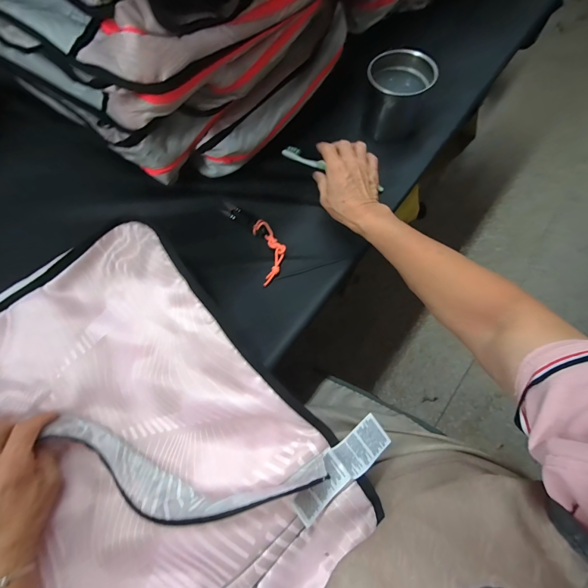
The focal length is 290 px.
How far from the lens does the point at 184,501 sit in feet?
0.990

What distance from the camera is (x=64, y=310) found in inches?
14.42

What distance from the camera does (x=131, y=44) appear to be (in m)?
0.288

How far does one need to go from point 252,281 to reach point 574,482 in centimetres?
37.0

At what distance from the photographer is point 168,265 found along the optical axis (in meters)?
0.347

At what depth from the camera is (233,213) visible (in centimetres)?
47.4

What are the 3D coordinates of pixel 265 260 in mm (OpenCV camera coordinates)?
(-45, -53, 451)

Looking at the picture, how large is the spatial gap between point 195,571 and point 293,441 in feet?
0.507

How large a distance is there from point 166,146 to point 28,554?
1.549ft

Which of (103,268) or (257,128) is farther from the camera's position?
(257,128)

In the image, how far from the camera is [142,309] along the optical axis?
36.1 cm

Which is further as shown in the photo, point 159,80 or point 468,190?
point 468,190

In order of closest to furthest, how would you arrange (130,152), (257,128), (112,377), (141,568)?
(141,568) < (112,377) < (130,152) < (257,128)

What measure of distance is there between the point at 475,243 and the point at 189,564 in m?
1.425

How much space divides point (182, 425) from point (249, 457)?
0.291 ft

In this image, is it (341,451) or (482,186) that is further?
(482,186)

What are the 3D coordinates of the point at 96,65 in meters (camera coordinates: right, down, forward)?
(-0.212, -0.245, 0.312)

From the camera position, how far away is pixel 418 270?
0.360m

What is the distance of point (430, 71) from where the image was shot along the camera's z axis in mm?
454

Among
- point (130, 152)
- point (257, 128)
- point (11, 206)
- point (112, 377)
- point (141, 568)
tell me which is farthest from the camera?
point (11, 206)

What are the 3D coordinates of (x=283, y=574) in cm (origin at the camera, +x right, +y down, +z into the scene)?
(-1.0, 28.6, 29.6)

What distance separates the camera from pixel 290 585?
295 millimetres

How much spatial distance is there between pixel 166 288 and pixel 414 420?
425mm
